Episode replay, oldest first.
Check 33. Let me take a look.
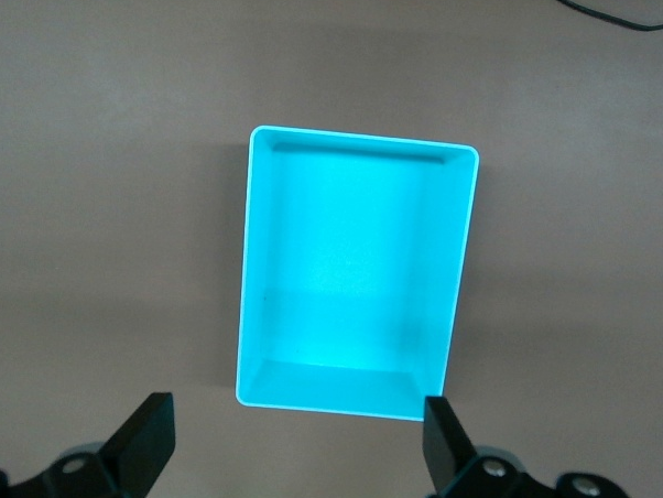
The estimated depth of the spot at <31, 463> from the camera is 62.5 cm.
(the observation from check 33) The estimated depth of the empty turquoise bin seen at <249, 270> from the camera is 48.4 cm.
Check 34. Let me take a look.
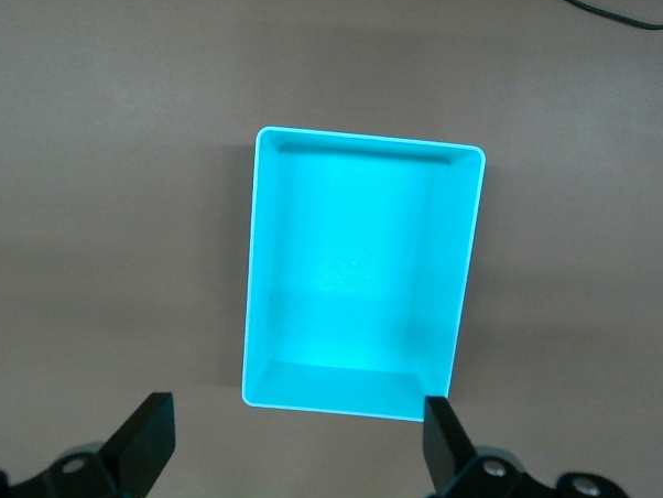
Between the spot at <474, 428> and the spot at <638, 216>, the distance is 36.2 cm.
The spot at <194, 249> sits 56.6 cm from the camera.
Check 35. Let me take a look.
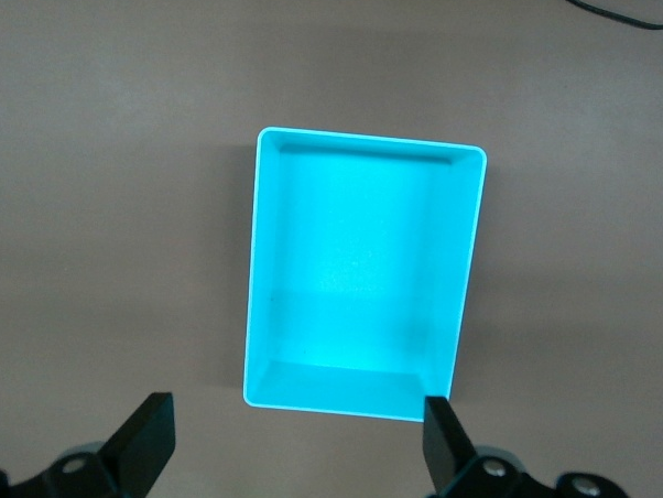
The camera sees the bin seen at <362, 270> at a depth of 56.5 cm.
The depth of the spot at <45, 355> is 59.9 cm.
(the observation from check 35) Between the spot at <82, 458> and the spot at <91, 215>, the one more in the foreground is the spot at <82, 458>.
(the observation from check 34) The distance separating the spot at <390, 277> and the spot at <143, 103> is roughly 38.6 cm.
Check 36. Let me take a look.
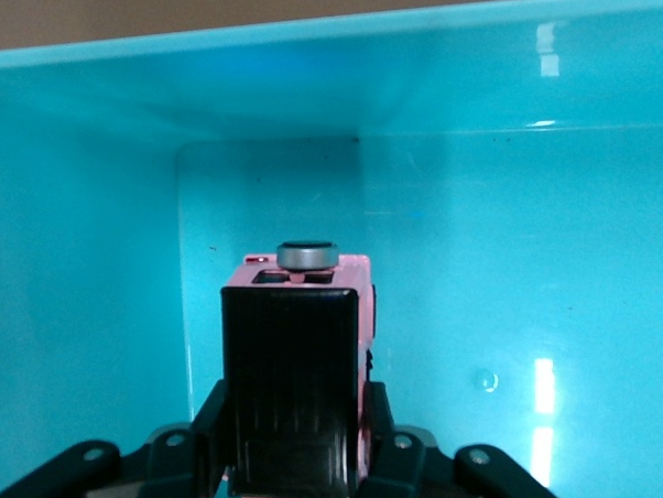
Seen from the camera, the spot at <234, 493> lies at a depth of 13.2 cm.
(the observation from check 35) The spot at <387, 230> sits 55.5 cm from the camera.
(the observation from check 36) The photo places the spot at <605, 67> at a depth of 10.8 cm.
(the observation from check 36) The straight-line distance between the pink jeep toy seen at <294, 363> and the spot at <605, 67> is 11.7 cm.
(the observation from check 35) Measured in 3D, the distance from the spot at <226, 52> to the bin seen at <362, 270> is 32.2 cm.
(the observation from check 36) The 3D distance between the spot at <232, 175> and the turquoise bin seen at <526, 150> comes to 12.7 cm.
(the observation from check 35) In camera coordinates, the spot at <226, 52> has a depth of 52.1 cm.
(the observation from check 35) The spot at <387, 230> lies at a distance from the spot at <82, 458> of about 47.4 cm.
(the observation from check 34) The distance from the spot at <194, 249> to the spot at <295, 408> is 24.3 cm.
